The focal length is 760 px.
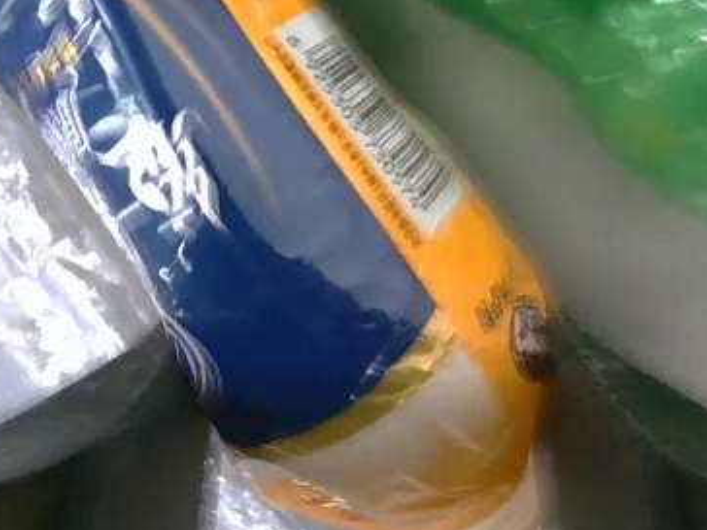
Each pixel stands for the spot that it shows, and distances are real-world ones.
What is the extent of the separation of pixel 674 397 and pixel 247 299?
0.056 meters

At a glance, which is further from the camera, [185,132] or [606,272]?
[606,272]

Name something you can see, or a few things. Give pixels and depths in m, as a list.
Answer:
- yellow-and-blue labelled bottle (270,179): 0.103 m

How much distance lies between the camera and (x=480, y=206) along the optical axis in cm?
12.0

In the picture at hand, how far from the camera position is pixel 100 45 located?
0.337 feet

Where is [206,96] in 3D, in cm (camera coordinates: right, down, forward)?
(-2.0, -2.3, 10.2)

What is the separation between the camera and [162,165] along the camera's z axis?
104mm

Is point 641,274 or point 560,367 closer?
point 560,367

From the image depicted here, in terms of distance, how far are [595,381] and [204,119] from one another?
2.44 inches

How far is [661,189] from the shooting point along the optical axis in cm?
15.0

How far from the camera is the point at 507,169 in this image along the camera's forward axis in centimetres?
15.4

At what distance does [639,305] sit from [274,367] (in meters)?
0.088

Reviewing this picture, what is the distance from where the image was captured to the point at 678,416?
8.7cm

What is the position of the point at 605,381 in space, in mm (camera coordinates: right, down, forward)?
(33, 15, 98)

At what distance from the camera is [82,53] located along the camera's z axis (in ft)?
0.339

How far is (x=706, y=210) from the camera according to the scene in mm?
148

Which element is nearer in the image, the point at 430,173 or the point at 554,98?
the point at 430,173
